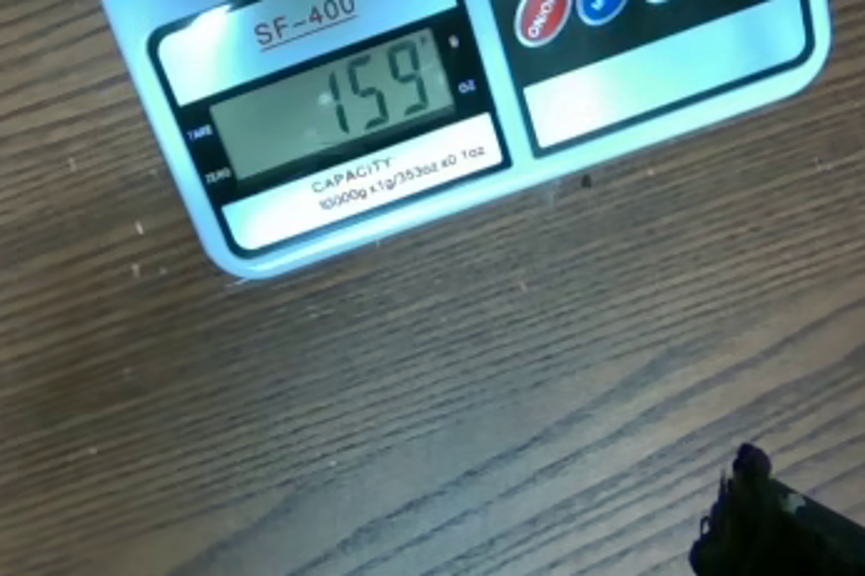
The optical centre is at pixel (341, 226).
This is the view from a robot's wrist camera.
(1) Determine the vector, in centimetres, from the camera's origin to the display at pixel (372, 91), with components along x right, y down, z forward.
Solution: 0.7, -3.0, 18.1
